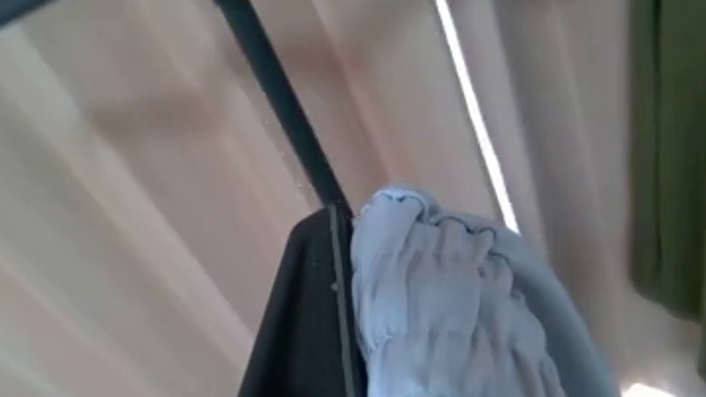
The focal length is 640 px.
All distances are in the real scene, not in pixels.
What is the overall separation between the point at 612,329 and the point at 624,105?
1.435 feet

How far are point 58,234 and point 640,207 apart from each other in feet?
2.456

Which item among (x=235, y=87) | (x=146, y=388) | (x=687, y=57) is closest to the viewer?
(x=687, y=57)

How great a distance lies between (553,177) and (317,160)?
42.8cm

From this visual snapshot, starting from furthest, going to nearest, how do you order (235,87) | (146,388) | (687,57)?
(146,388), (235,87), (687,57)

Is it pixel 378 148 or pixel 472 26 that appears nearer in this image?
pixel 472 26

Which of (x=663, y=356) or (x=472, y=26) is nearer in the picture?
(x=472, y=26)

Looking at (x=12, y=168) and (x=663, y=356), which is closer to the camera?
(x=12, y=168)

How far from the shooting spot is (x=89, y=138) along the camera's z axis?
2.359 ft

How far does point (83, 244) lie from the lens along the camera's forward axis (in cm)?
84.2

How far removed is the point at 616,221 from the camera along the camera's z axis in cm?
88.1

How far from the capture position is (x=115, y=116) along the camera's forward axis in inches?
27.88

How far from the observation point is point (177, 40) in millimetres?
691

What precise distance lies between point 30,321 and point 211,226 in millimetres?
338

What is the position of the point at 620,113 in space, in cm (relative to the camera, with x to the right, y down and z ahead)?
(30.5, -9.6, 77.0)

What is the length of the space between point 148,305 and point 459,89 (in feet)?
1.812

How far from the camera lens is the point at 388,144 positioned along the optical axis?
2.646 feet

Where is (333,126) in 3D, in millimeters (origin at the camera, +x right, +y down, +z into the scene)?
(-26, -84, 777)

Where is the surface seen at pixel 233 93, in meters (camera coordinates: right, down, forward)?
(-0.138, -0.118, 0.733)

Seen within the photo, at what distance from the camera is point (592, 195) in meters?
0.856

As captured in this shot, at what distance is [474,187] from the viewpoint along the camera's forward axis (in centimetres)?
80.6

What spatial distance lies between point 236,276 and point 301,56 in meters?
0.337

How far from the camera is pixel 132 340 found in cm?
97.6
